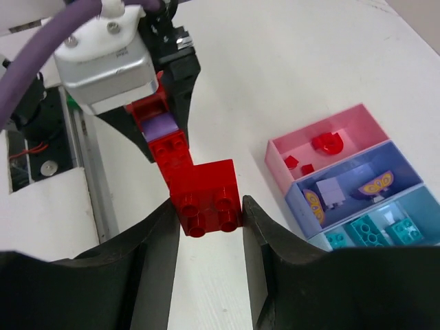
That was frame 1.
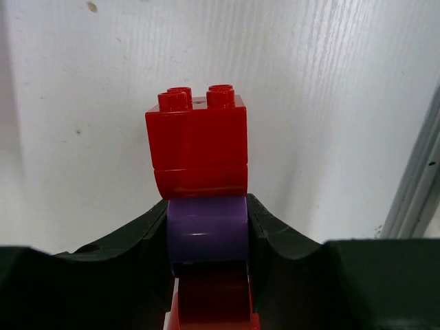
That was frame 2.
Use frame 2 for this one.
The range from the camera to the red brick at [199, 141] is 3 inches.
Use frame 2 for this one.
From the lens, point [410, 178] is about 7 inches away.
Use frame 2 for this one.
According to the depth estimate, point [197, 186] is 4 inches from the camera.
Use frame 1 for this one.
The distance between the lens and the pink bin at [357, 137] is 18 inches.
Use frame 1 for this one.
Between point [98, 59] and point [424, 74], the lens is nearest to point [98, 59].
